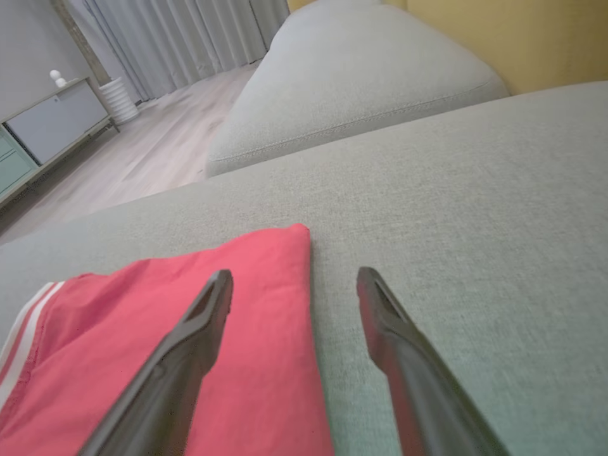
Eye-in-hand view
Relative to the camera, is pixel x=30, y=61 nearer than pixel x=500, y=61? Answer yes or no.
No
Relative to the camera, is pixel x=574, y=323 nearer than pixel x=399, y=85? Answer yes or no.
Yes
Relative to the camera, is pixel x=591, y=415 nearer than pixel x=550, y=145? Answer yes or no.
Yes
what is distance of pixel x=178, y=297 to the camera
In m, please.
Seen from the camera, pixel x=178, y=297 lies at a depth of 0.203m.
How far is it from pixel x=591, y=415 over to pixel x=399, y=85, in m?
The actual distance between pixel x=591, y=415 and pixel x=399, y=85 is close to 0.526m.
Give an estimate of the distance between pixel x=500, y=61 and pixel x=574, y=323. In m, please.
The segment joining pixel x=500, y=61 and pixel x=574, y=323 has a length of 0.576m.
